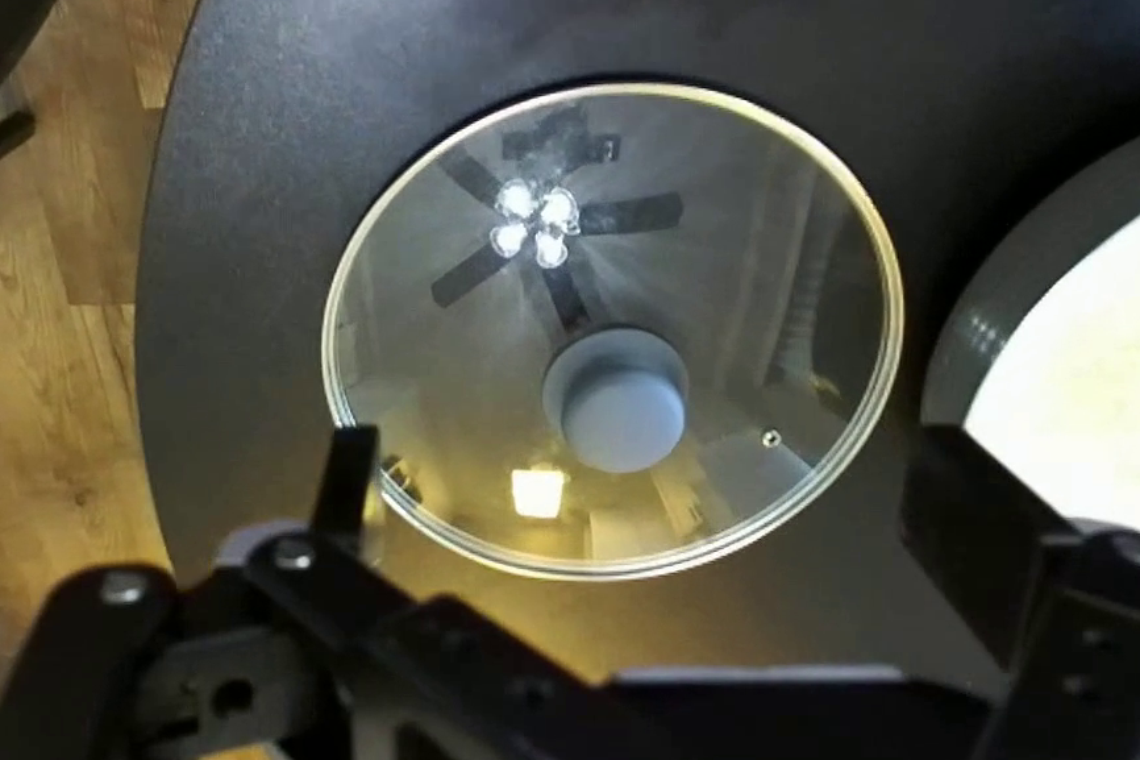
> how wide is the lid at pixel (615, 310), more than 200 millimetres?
yes
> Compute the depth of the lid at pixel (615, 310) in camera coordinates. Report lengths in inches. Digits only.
17.2
